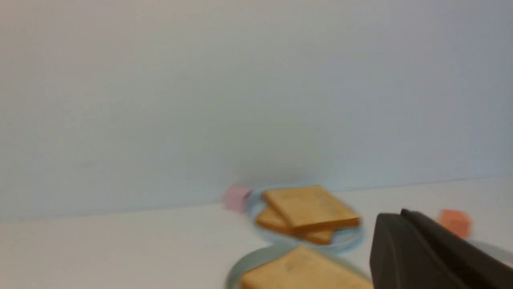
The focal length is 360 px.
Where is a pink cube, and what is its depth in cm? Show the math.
Location: (237, 193)
Opposite edges: (224, 194), (245, 200)
Apparent size = sqrt((245 - 224)^2 + (200 - 194)^2) = 22 px
Real size ≈ 3.6 cm
Distance = focal length * real size / apparent size = 360 * 3.6 / 22 = 58.9 cm
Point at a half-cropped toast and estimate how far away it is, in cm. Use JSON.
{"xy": [301, 270], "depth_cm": 39.6}
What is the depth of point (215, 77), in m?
0.55
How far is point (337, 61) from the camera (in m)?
0.58
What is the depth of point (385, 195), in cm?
64.1
